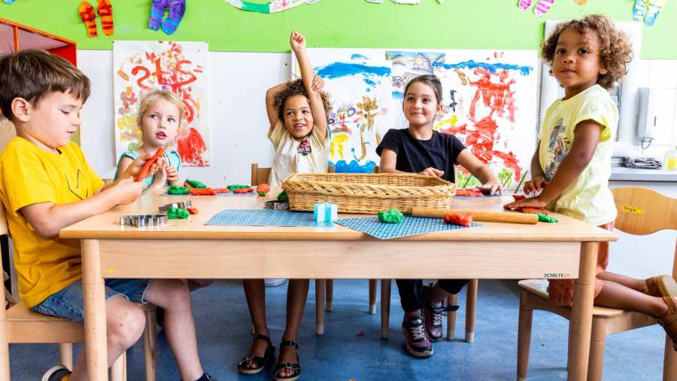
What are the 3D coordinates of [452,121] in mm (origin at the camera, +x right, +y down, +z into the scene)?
(700, -423, 2971)

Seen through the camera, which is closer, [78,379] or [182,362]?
[78,379]

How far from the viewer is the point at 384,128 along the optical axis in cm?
298

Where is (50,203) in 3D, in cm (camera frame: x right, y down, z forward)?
(-66, 3, 111)

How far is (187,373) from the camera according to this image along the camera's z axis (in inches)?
53.7

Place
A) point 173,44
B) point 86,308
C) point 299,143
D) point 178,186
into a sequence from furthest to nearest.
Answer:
point 173,44 → point 299,143 → point 178,186 → point 86,308

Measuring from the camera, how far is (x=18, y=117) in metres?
1.19

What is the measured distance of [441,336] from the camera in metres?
2.05

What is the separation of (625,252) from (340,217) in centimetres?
212

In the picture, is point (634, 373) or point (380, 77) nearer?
point (634, 373)

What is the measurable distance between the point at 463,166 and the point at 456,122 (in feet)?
3.41

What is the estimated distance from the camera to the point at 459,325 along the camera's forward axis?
2.20 metres

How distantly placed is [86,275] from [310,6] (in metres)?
2.32

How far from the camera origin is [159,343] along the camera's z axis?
1951mm

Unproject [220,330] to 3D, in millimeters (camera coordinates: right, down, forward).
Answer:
(-506, 603, 2078)

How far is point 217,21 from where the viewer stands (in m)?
2.93

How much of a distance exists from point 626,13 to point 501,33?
75 cm

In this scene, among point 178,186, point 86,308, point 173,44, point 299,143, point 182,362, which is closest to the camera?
point 86,308

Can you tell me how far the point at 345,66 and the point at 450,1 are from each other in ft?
2.44

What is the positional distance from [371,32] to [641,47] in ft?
5.34

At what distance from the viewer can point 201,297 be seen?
2.52m

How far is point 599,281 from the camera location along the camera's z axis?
1318 mm

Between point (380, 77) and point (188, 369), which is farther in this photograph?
point (380, 77)
